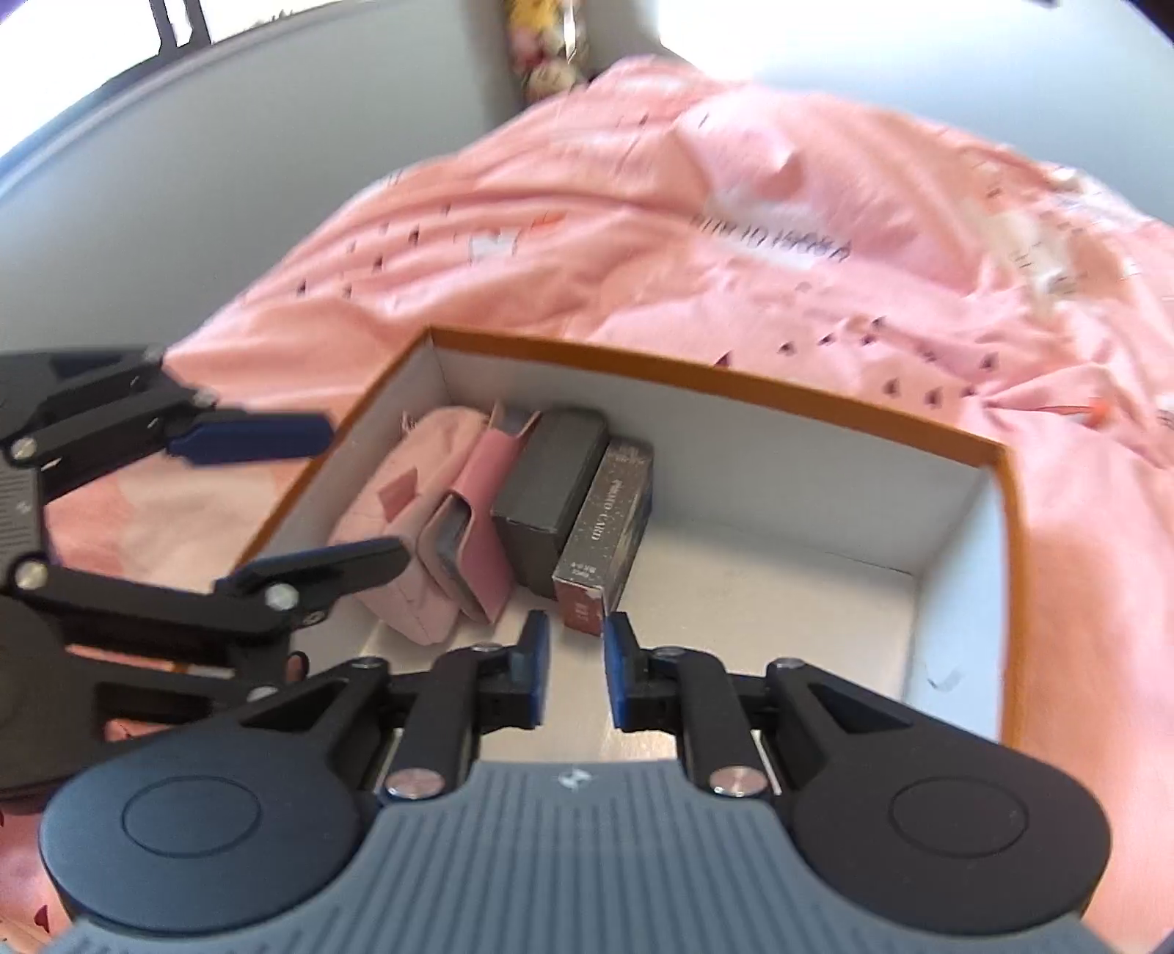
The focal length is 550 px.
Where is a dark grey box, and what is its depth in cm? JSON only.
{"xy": [547, 483], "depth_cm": 25.3}
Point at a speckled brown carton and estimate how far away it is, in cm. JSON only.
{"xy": [608, 529], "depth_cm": 25.4}
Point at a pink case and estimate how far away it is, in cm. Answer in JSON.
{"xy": [469, 543], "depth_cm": 24.5}
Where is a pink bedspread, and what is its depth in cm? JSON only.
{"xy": [660, 219], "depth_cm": 50.2}
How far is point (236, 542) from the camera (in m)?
0.25
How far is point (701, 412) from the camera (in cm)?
25.1
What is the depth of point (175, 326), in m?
1.00
